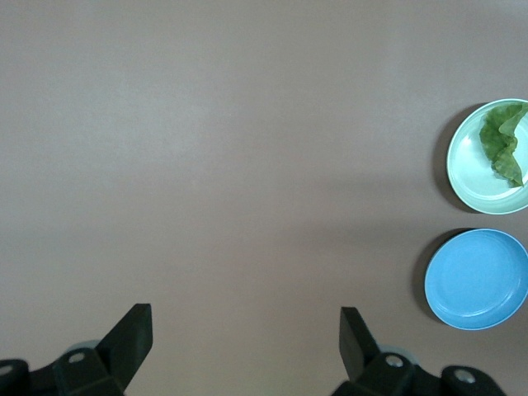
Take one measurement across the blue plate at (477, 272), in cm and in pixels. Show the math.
Actual size: about 19.2 cm
Edge pixels: (476, 229), (476, 329)
Size in pixels = 329 - 229 = 100 px
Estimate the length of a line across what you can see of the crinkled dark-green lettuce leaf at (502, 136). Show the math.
Actual size: about 11.8 cm
Edge pixels: (500, 174), (504, 105)
Size in pixels = sqrt((504 - 500)^2 + (174 - 105)^2) = 69 px
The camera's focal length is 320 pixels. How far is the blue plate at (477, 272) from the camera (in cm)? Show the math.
Depth = focal length * actual size / size in pixels = 320 * 19.2 / 100 = 61.4 cm
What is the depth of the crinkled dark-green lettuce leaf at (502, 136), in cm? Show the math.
Depth = focal length * actual size / size in pixels = 320 * 11.8 / 69 = 54.7 cm
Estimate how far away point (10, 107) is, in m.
0.54
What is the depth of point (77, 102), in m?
0.54
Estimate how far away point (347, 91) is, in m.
0.55
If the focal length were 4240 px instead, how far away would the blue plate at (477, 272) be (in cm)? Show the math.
Depth = focal length * actual size / size in pixels = 4240 * 19.2 / 100 = 814.1 cm
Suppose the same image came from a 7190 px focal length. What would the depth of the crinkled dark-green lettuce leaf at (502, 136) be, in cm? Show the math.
Depth = focal length * actual size / size in pixels = 7190 * 11.8 / 69 = 1229.6 cm
